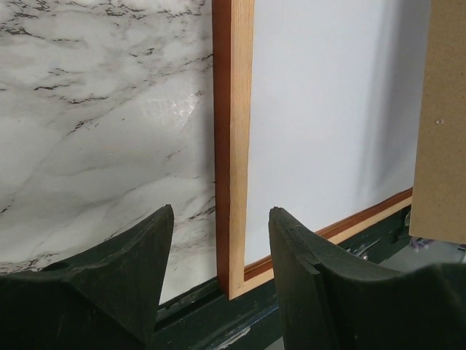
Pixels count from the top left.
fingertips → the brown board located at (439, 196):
8.0 in
